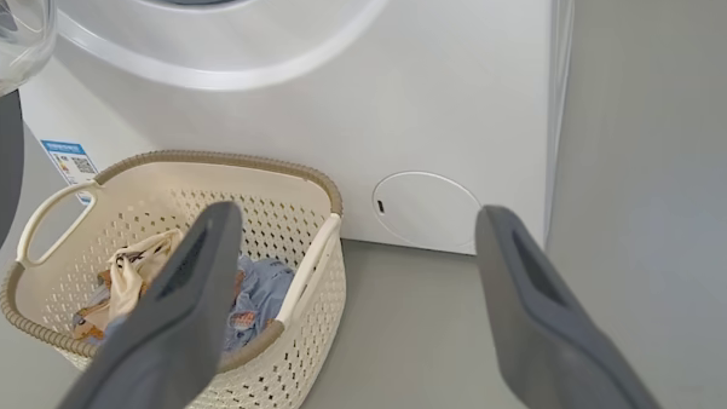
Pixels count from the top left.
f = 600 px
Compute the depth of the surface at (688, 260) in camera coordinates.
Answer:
Approx. 22.3in.
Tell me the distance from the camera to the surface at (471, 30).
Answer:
Approx. 16.1in.
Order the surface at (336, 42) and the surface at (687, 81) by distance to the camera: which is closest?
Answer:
The surface at (336, 42).
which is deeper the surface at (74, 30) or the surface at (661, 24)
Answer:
The surface at (661, 24).
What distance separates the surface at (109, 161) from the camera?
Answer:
Approx. 26.3in.
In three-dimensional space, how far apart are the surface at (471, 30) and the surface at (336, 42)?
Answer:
Approx. 4.3in.
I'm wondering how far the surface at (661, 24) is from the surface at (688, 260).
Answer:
Approx. 17.0in.
